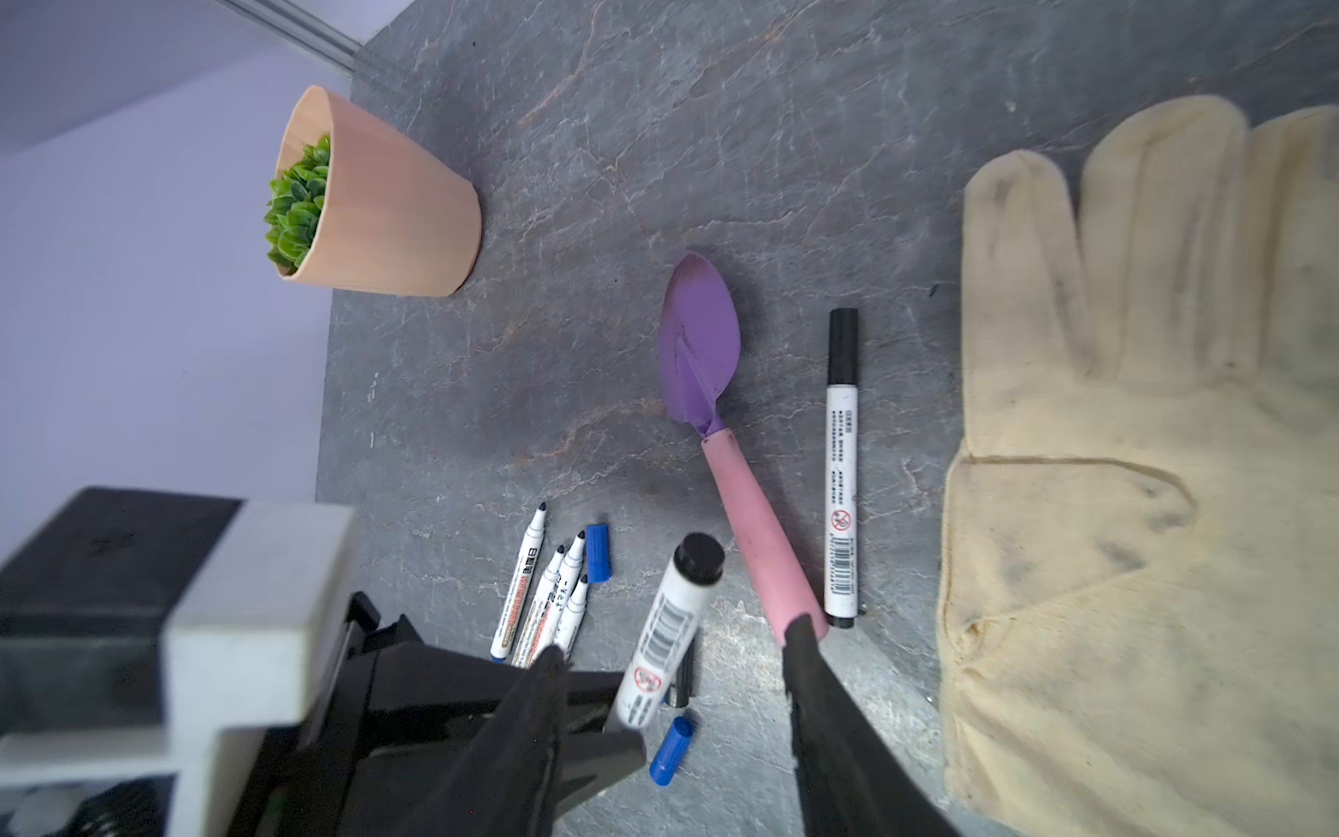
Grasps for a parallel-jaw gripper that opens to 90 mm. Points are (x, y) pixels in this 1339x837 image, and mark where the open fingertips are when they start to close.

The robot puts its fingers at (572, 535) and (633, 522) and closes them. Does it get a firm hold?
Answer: No

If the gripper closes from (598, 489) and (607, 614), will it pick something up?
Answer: Yes

